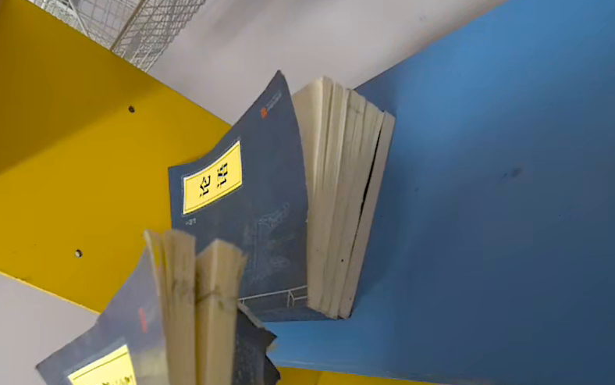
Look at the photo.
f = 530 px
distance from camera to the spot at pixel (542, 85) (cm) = 28.9
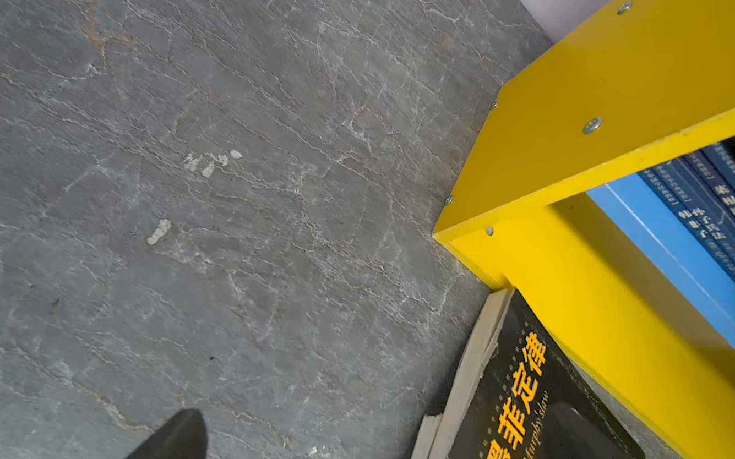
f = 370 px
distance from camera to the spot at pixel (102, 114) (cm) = 23.0
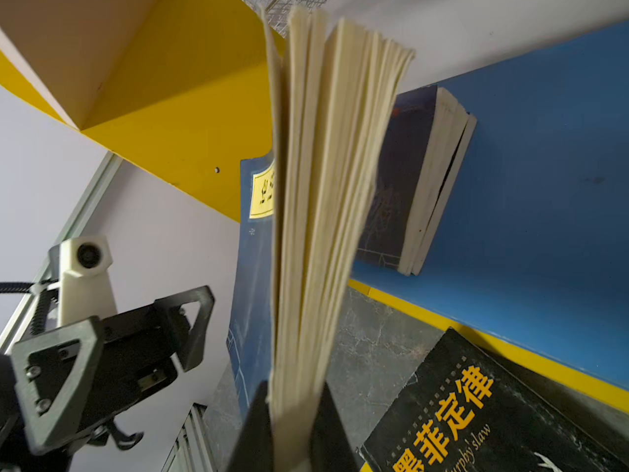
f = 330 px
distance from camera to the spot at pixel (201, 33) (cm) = 32.3
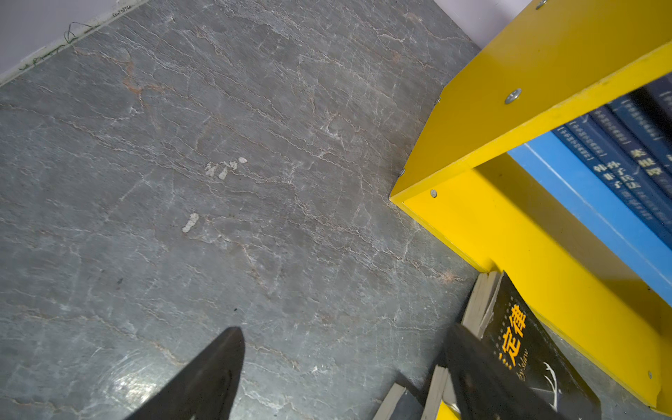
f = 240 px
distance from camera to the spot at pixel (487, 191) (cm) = 31.5
